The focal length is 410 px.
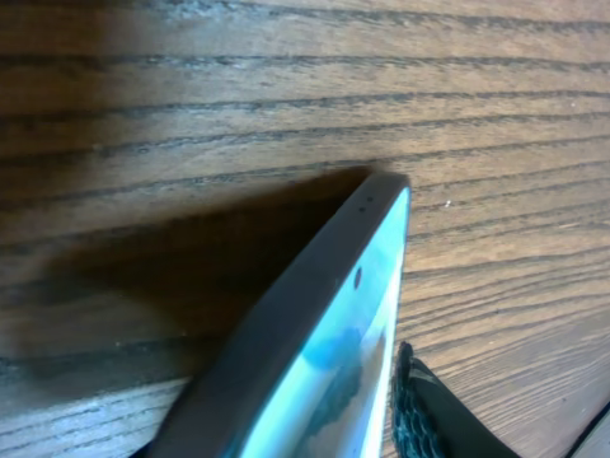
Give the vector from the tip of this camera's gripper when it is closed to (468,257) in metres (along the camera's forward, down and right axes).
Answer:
(0.030, -0.025, 0.044)

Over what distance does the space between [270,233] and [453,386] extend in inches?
4.36

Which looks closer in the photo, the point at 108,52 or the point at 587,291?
the point at 108,52

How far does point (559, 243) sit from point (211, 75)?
0.139m

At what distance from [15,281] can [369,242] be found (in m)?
0.060

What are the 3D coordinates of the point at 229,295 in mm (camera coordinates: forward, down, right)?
(91, 14, -16)

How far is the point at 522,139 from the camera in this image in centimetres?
11.3

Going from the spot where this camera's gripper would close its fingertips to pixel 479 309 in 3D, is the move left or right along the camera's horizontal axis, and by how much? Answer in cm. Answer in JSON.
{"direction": "right", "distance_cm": 5.5}

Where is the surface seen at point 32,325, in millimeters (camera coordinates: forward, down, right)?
(76, 17, -48)

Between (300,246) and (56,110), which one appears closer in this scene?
(56,110)

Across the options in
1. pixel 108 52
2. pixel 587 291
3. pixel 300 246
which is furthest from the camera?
pixel 587 291

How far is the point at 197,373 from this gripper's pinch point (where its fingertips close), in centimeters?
3.1

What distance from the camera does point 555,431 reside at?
0.243m

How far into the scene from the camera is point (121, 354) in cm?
8.6

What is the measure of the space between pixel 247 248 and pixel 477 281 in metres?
0.083

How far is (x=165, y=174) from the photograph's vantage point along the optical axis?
75 millimetres

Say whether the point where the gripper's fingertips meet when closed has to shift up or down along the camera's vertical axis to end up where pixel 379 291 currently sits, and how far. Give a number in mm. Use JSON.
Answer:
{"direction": "up", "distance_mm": 22}

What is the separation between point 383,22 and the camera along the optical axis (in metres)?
0.080

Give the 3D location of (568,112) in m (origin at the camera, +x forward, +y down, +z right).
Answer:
(0.117, -0.035, 0.079)

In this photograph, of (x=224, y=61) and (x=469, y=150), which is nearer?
(x=224, y=61)

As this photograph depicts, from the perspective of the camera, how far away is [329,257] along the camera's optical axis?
7.2cm

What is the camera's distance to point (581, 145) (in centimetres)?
12.7

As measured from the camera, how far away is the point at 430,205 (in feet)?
0.352

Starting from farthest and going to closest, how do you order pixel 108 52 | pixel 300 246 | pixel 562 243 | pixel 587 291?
1. pixel 587 291
2. pixel 562 243
3. pixel 300 246
4. pixel 108 52

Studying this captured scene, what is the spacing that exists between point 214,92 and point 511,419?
0.211m

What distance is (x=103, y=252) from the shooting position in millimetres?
75

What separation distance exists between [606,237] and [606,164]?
4.0 centimetres
